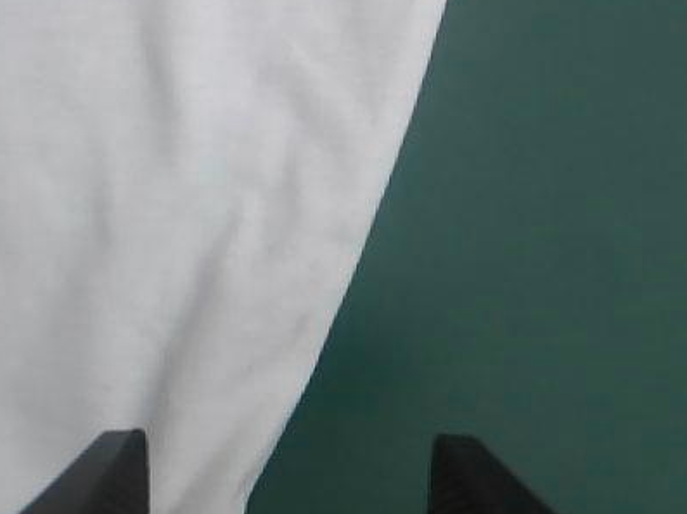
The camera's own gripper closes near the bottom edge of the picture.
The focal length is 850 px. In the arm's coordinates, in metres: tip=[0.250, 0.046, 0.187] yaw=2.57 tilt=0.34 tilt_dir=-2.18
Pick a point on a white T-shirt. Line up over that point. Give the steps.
White T-shirt: pixel (64, 144)
Where the gripper would land: (278, 383)
Gap right in the image ≈ -0.058 m
Gap up in the image ≈ 0.062 m
Image right, in the arm's axes = (cos(yaw), sin(yaw)) = (cos(2.57), sin(2.57)) = (-0.841, 0.541)
Image up, in the arm's axes = (-sin(yaw), cos(yaw)) = (-0.541, -0.841)
Move = gap right × image right + gap up × image up = -0.058 × (-0.841, 0.541) + 0.062 × (-0.541, -0.841) = (0.015, -0.084) m
Target = tip + move = (0.250, 0.046) + (0.015, -0.084) = (0.265, -0.038) m
Distance to move = √(0.015² + (-0.084)²) = 0.085 m
Lined up already (within 0.02 m)? 0.085 ≥ 0.02, so no
